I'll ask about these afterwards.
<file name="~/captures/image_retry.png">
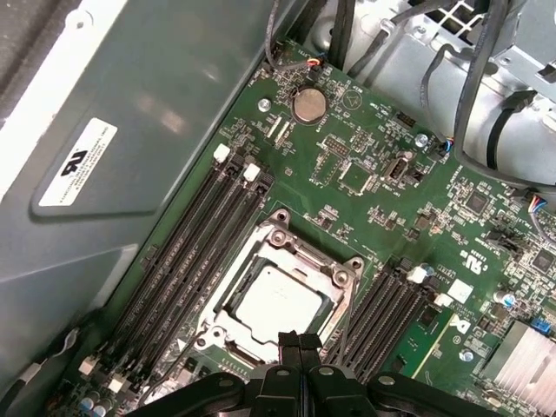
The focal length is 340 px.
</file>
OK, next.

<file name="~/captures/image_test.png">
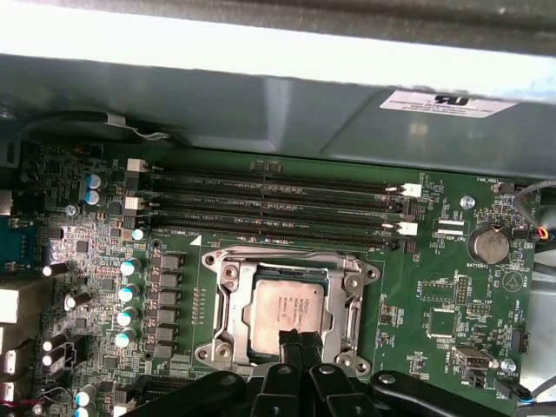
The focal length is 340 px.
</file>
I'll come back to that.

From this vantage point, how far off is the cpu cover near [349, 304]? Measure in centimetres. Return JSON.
{"answer_cm": 19.6}
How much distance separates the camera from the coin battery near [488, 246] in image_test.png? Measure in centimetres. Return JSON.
{"answer_cm": 19.5}
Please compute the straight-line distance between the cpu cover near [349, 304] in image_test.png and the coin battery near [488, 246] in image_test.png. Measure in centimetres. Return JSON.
{"answer_cm": 8.7}
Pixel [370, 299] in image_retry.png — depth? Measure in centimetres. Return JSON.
{"answer_cm": 21.4}
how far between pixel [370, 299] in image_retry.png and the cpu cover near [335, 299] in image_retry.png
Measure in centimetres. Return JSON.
{"answer_cm": 2.2}
